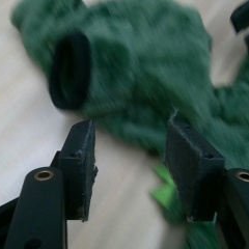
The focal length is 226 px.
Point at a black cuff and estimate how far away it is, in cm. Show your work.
Location: (70, 70)
Endpoints: (70, 33), (70, 109)
Apparent span = 109 − 33 = 76 px
True span ≈ 5.2 cm
Depth = focal length × true span ÷ apparent span = 226 × 5.2 ÷ 76 = 15.5 cm
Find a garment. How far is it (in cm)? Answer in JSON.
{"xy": [161, 78], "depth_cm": 15.4}
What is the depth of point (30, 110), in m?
0.189
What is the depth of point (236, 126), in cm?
17.8
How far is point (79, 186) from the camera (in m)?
0.075
